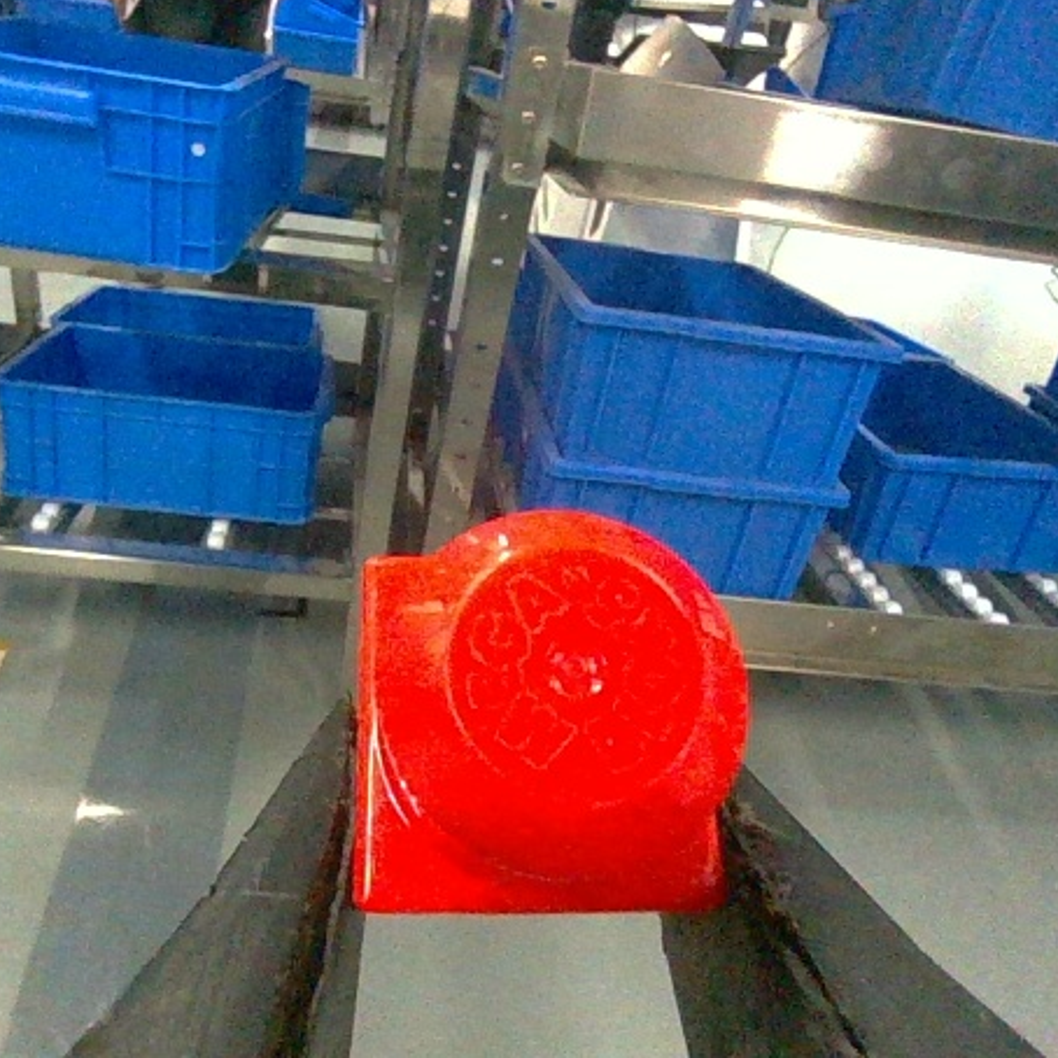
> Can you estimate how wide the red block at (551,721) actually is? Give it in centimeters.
3.3cm
